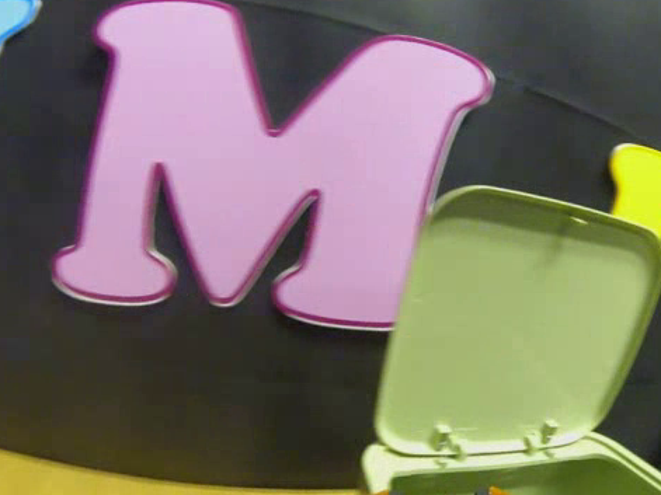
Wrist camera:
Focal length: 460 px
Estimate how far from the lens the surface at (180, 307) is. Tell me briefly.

0.400 meters.

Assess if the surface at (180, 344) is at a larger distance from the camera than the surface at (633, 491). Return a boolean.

True

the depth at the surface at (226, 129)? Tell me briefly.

It's 0.365 meters away.

